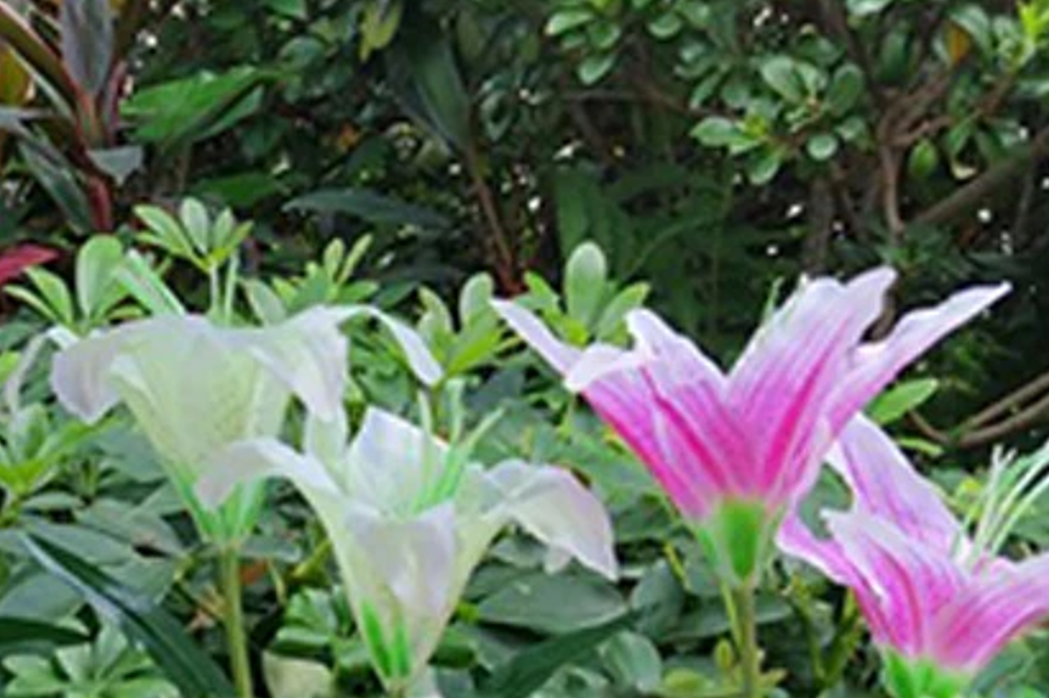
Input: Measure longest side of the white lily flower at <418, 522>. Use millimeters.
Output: 148 millimeters
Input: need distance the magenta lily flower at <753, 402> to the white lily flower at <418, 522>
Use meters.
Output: 0.123 meters
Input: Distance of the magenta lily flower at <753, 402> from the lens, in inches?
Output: 38.4 inches
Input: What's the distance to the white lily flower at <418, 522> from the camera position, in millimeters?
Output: 966 millimeters
